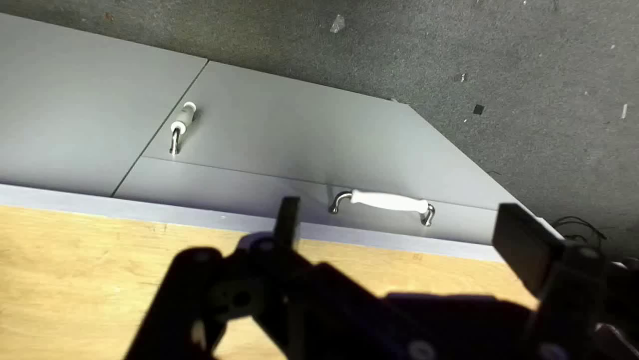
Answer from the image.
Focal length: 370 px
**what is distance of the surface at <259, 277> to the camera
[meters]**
Looks like 0.108 m.

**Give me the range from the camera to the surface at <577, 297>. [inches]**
3.4 in from the camera.

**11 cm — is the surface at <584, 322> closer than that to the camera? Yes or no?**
yes

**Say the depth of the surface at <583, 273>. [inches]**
The camera is 3.9 in from the surface at <583, 273>.

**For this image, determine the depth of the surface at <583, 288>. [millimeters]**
It's roughly 91 mm from the lens.

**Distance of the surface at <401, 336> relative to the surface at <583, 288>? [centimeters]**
About 5.3 cm, straight-line.

